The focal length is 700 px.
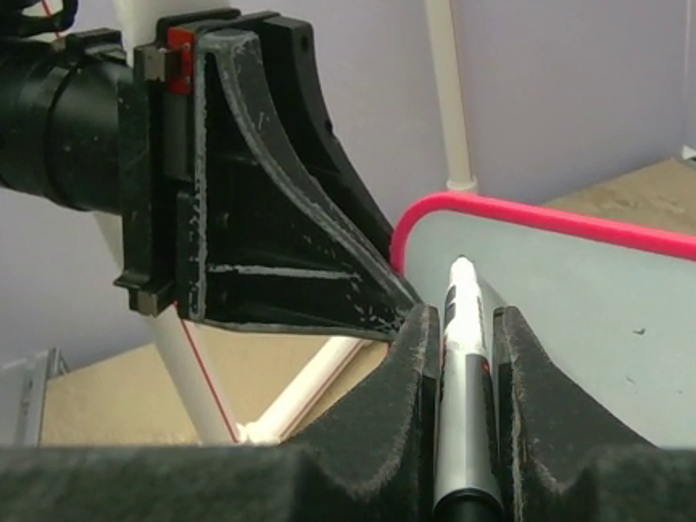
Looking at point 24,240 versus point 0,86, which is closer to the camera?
point 0,86

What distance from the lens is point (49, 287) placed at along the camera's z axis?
2.300 feet

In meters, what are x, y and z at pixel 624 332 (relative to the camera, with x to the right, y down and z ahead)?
(0.086, 0.022, 0.207)

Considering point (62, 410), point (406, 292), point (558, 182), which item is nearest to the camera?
point (406, 292)

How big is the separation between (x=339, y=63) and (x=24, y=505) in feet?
2.146

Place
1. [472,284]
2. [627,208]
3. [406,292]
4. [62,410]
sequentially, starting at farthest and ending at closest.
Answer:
[627,208]
[62,410]
[406,292]
[472,284]

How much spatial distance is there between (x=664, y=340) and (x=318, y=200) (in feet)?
0.392

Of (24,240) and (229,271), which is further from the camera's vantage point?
(24,240)

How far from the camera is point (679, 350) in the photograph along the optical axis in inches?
7.70

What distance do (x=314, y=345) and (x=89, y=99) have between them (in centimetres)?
42.5

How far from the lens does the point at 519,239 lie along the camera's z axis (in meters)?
0.226

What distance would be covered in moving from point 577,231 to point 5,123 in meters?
0.190

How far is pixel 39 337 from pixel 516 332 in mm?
675

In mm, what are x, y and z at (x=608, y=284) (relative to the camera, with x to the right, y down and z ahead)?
(81, 7, 207)

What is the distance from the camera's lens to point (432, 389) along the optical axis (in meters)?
0.118

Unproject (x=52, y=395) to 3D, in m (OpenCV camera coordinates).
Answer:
(-0.258, 0.120, 0.683)

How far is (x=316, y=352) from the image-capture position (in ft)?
2.098

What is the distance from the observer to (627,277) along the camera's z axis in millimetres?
203

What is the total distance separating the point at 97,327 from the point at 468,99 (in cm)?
43.0

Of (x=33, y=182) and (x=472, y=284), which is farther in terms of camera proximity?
(x=33, y=182)

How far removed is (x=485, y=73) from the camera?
2.293ft

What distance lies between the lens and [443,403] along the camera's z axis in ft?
0.378

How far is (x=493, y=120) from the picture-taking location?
726 mm
